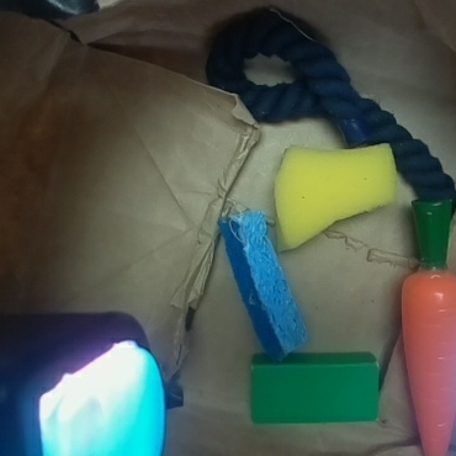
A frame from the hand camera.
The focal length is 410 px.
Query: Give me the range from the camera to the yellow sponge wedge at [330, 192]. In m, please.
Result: 0.17 m.
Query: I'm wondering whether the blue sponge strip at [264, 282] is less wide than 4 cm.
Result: Yes.
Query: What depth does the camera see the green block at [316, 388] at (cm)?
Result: 19 cm.
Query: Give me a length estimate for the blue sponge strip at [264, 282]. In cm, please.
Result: 7 cm.
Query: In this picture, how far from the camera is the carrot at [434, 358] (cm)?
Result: 17 cm.
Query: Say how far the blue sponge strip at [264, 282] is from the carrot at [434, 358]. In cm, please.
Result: 8 cm.
